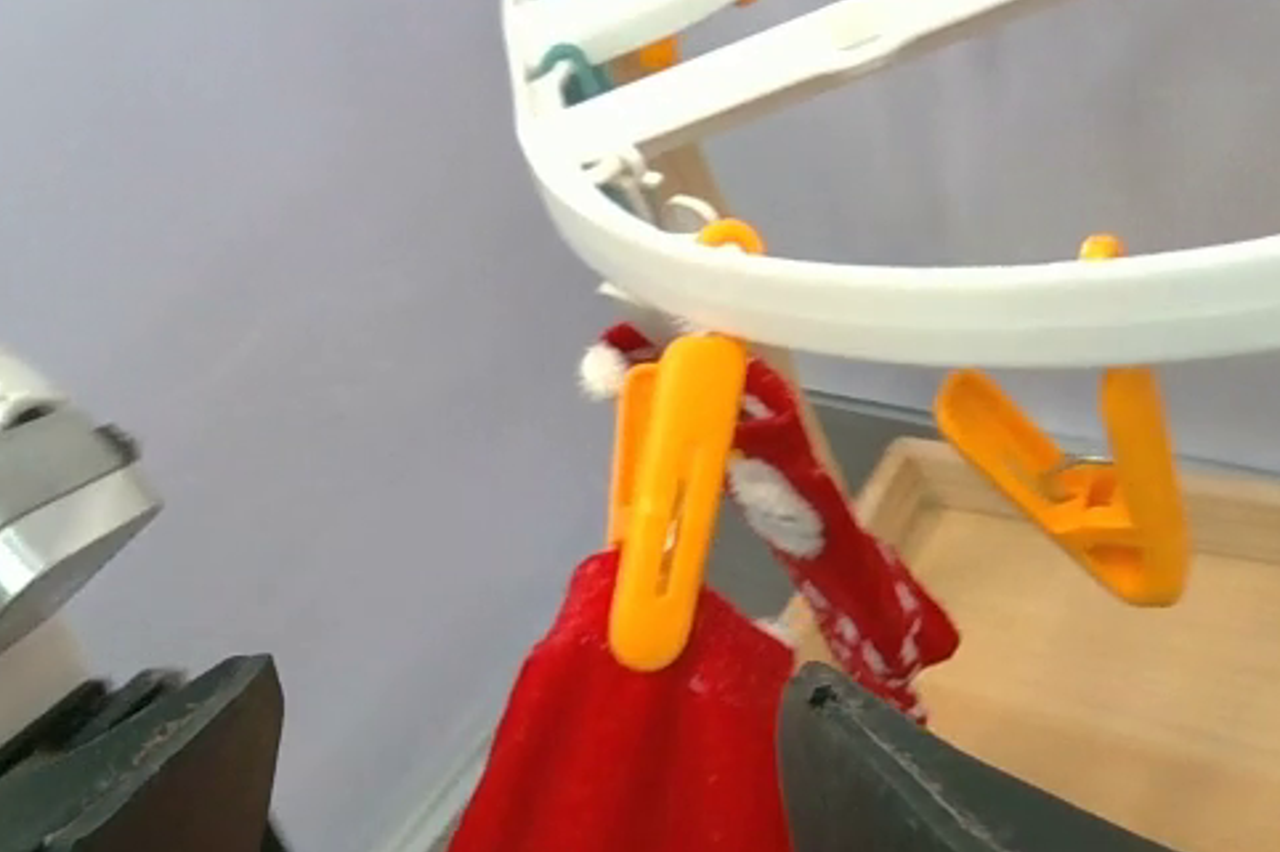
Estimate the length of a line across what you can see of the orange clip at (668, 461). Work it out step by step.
Physical size ≈ 5.9 cm
Edges: (630, 666), (692, 335)
Size in pixels = sqrt((692 - 630)^2 + (666 - 335)^2) = 337 px
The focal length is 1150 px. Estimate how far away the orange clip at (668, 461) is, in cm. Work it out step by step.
Depth = focal length * physical size / size in pixels = 1150 * 5.9 / 337 = 20.1 cm
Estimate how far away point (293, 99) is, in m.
0.66
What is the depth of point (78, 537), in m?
0.18
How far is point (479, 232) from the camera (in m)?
0.76
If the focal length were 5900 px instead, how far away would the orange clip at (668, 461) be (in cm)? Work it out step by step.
Depth = focal length * physical size / size in pixels = 5900 * 5.9 / 337 = 103.3 cm
